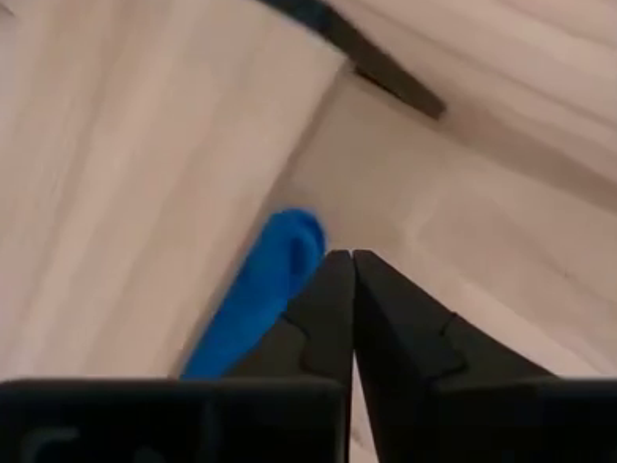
Q1. Where does the blue cloth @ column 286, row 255 sit laterally compared with the fingertips? No need to be exact.
A1. left: 3 centimetres

Q2. Along the approach vector, what's the offset from the TCP to the blue cloth? No need to be exact.
A2. approximately 22 centimetres

